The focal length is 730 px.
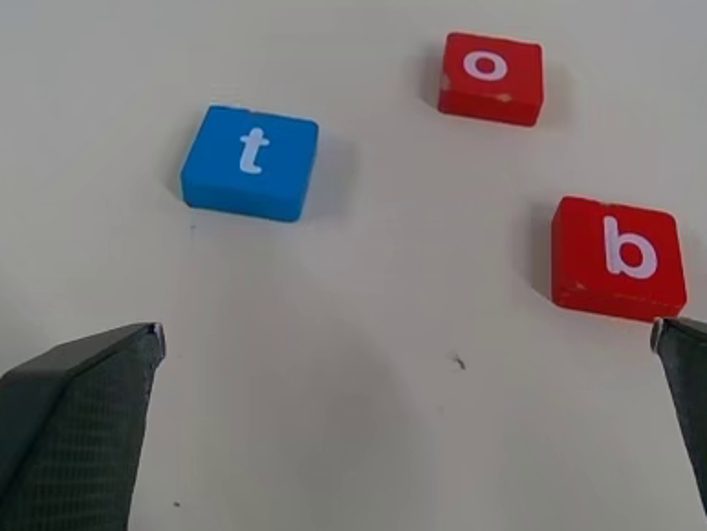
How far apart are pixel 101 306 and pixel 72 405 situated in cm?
9.7

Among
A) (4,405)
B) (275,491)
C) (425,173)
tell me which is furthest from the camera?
(425,173)

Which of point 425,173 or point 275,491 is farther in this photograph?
point 425,173

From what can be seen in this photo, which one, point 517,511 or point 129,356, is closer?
point 129,356

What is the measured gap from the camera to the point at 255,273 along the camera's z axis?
0.579 ft

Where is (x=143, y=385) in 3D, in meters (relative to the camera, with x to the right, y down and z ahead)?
(-0.029, 0.016, 0.099)

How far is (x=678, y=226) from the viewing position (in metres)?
0.194

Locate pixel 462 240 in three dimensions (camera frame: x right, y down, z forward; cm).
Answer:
(2.8, -0.6, 18.7)

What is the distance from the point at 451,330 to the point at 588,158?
0.075m

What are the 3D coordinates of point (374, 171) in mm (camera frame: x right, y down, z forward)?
(6, -26, 200)

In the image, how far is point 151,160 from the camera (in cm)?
19.7

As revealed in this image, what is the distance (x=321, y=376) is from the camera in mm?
160

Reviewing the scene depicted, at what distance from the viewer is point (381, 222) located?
0.620ft

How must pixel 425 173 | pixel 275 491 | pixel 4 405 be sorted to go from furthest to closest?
pixel 425 173 > pixel 275 491 > pixel 4 405

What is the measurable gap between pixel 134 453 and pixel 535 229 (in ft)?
0.416

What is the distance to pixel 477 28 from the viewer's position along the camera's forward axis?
0.243 m

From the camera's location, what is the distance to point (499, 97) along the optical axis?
209 millimetres

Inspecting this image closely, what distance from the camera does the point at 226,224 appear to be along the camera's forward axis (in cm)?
18.5

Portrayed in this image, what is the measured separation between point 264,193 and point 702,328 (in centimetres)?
11.4

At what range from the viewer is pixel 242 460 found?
14.3cm

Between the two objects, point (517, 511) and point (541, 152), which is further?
point (541, 152)

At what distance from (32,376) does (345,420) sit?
0.086 metres
